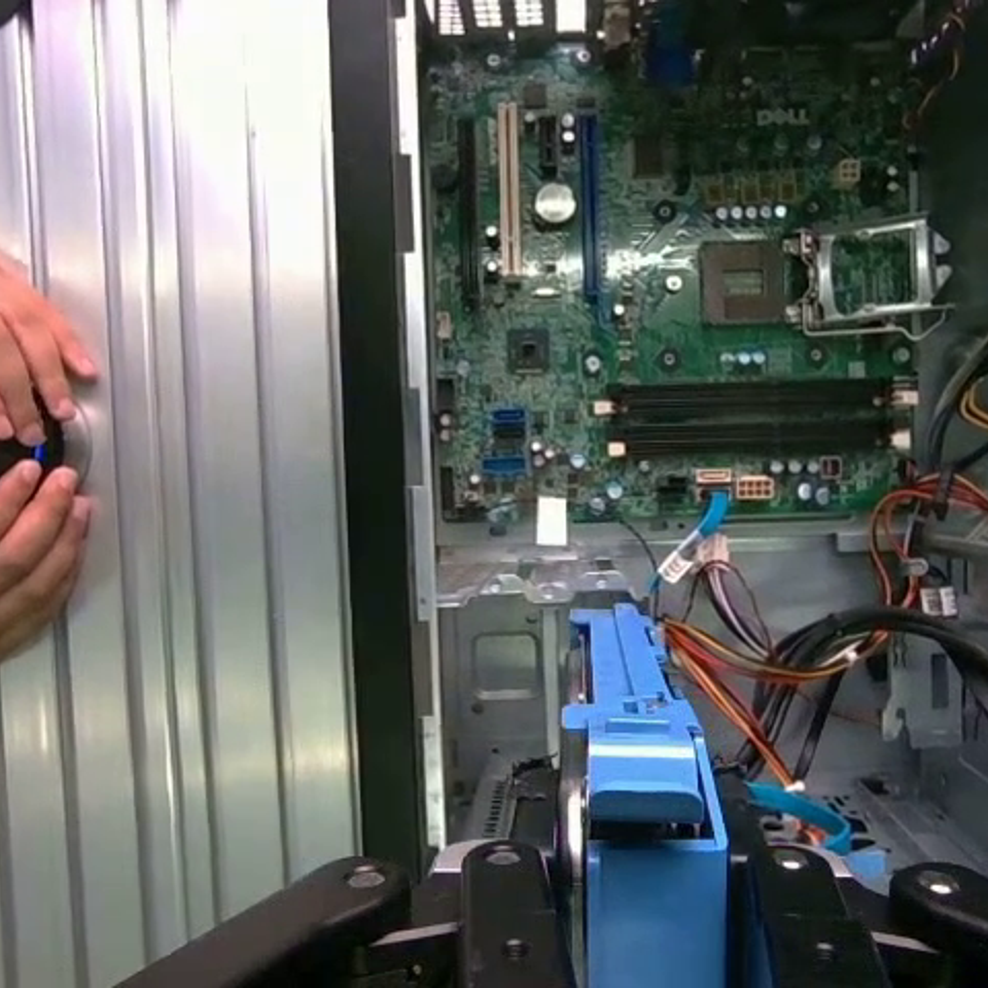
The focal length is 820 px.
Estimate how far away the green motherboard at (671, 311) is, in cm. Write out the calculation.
Real size ~ 21.7 cm
Edge pixels: (671, 89), (671, 515)
Apparent size = 515 - 89 = 426 px
Distance = focal length * real size / apparent size = 820 * 21.7 / 426 = 41.8 cm
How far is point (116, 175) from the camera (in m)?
0.43
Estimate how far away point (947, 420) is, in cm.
40.7
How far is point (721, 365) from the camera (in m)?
0.42
